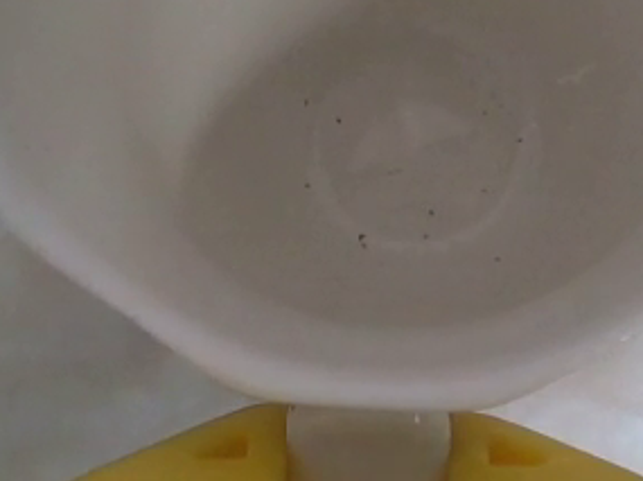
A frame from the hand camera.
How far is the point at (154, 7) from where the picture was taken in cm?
11.1
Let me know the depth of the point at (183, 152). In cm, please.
12.2
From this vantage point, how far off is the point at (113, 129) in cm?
10.3
